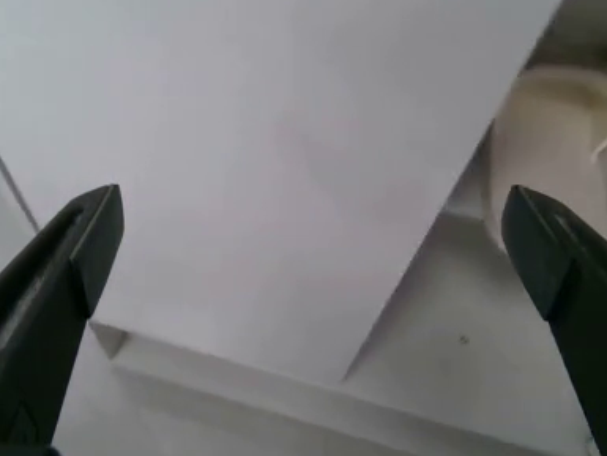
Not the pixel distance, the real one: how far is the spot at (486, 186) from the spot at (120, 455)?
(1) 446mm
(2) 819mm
(1) 446mm
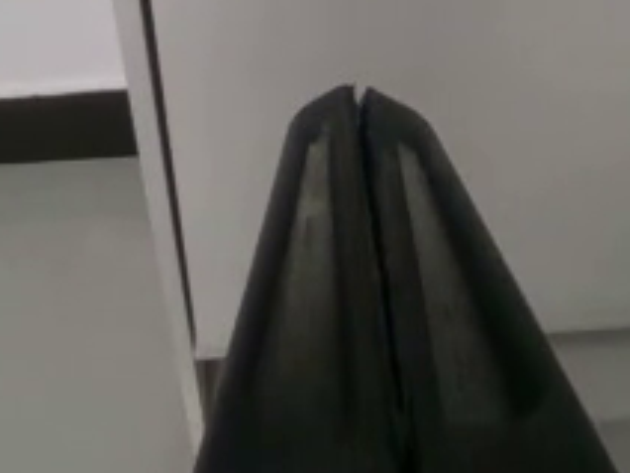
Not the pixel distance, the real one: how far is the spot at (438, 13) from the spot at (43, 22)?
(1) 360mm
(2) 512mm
(1) 360mm
